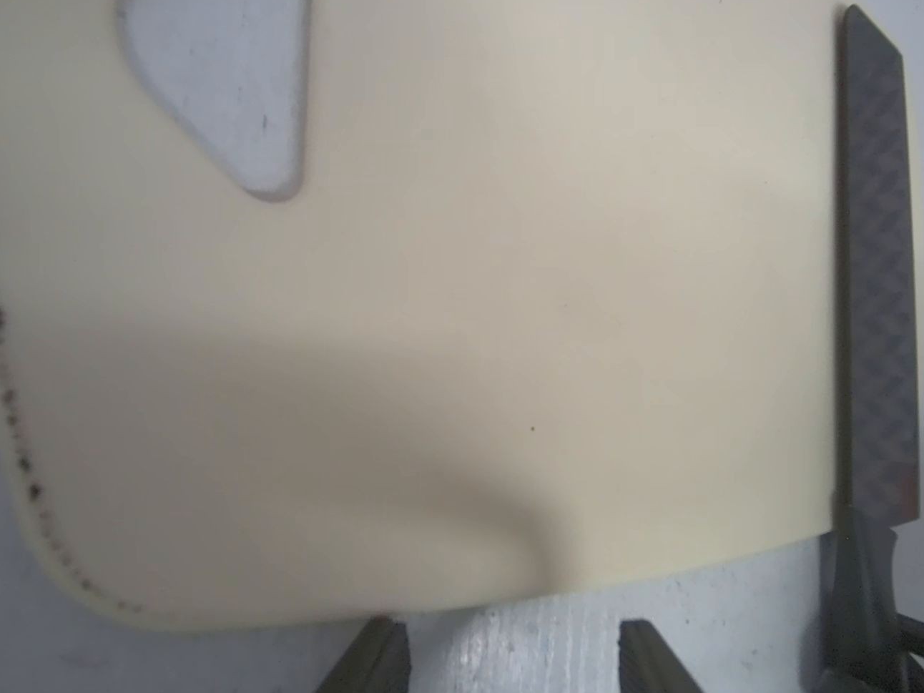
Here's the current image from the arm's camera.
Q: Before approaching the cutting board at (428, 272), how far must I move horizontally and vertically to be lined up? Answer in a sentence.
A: To aim the arm at the cutting board, jog it 0.2 in left and 2.1 in up.
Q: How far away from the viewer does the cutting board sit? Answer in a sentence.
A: Along the camera's viewing axis, the cutting board is 4.1 in out.
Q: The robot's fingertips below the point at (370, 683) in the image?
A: No.
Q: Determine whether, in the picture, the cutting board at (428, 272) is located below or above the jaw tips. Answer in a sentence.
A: The cutting board at (428, 272) appears above the jaw tips in the picture.
